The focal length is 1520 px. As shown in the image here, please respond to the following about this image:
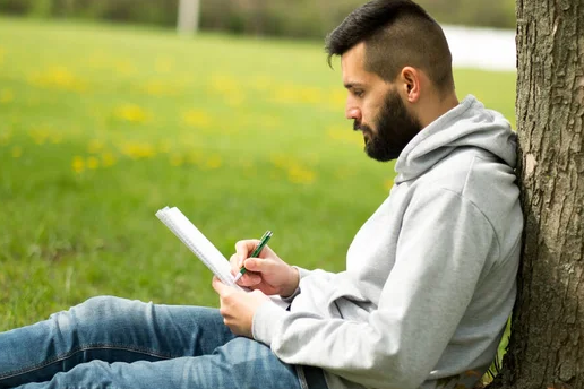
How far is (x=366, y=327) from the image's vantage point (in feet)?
12.6

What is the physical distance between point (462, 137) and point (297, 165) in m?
10.2

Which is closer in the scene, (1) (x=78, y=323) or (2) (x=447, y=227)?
(2) (x=447, y=227)

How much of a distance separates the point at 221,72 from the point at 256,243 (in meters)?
23.7

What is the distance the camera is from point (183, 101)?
68.0 feet

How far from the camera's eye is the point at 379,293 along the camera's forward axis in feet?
13.8

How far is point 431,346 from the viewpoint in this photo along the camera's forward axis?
3.75 metres

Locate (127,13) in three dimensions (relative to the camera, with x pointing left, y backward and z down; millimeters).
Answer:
(8042, -74365, -8872)

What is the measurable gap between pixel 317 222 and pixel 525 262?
6399 mm

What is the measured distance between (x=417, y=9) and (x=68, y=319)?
137 cm

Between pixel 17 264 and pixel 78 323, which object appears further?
pixel 17 264

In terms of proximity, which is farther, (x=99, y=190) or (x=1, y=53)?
(x=1, y=53)

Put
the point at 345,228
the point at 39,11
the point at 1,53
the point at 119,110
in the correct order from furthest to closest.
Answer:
the point at 39,11
the point at 1,53
the point at 119,110
the point at 345,228

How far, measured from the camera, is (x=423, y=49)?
4.37 meters

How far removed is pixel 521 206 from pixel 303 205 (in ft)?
23.5

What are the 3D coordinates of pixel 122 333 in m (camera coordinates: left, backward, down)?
(0.51, -4.57, 0.42)

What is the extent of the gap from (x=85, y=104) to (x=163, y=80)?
614 centimetres

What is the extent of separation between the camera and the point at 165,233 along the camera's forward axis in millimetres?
9448

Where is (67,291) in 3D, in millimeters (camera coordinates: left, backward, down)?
(1082, -7339, 466)

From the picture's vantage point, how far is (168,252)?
28.9 ft

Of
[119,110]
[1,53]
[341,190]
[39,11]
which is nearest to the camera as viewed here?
[341,190]

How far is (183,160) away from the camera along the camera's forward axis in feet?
44.1

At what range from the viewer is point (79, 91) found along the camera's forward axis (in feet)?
66.5
